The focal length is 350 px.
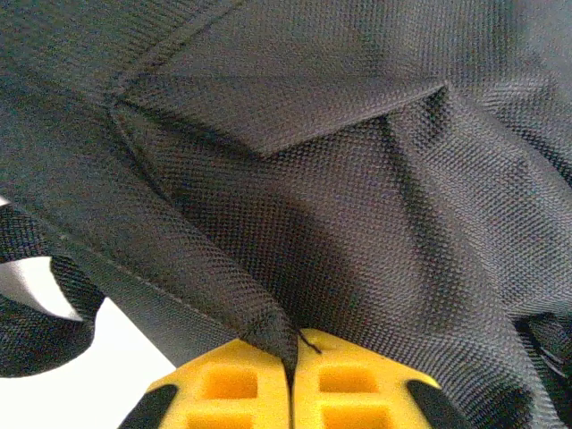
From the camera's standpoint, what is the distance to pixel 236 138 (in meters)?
0.088

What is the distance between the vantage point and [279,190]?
0.092 meters

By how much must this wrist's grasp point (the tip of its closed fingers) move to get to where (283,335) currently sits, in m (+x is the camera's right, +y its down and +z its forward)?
(-0.002, -0.009, -0.019)

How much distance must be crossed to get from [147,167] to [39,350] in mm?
91

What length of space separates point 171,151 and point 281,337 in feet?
0.177

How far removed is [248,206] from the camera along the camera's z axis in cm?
9.3

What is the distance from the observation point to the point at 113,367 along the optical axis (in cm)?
15.7

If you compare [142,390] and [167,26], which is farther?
[142,390]

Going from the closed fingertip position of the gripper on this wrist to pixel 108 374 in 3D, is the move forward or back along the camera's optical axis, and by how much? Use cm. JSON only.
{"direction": "forward", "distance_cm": 6.3}

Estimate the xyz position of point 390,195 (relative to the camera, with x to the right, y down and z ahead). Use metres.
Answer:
(0.028, -0.005, 0.096)

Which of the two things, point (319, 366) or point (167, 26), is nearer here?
point (319, 366)

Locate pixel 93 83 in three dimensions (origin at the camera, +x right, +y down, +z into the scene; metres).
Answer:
(-0.048, -0.032, 0.087)

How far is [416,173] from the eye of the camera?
0.312 feet

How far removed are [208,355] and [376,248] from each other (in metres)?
0.049

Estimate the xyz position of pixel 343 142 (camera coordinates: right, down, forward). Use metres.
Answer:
(0.016, -0.019, 0.097)

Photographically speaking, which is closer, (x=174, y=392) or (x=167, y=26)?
(x=174, y=392)

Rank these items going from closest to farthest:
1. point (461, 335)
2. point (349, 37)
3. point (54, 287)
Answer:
point (461, 335) → point (349, 37) → point (54, 287)

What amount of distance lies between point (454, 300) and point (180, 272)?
6.7 centimetres

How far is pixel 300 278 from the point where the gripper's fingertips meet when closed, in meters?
0.017

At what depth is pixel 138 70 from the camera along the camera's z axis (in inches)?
3.54

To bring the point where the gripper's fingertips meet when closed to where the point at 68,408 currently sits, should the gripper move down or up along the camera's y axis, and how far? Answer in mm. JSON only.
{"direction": "down", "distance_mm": 50}

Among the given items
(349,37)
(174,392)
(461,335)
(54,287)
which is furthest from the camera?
(54,287)

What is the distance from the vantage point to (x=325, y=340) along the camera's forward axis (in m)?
0.081

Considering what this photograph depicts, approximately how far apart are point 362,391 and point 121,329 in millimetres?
127

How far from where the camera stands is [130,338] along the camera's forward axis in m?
0.160

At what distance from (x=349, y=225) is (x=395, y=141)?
2.7 cm

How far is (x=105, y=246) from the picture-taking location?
0.073 meters
